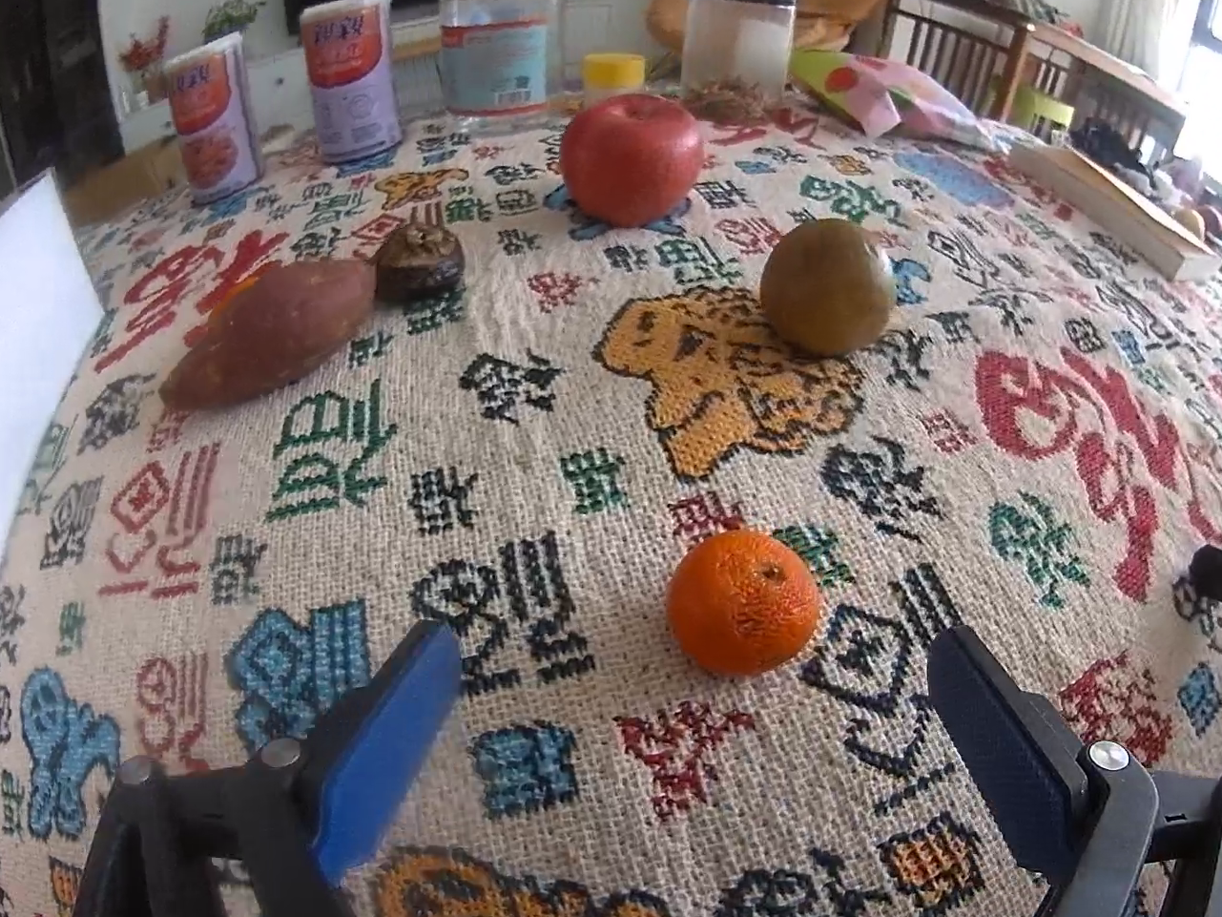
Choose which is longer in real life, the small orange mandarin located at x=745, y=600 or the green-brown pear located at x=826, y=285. the green-brown pear
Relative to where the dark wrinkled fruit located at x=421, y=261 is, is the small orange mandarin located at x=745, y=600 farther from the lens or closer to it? closer
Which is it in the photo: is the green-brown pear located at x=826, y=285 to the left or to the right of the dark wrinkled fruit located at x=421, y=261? right
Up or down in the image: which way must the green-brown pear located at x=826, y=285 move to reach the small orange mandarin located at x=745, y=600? down
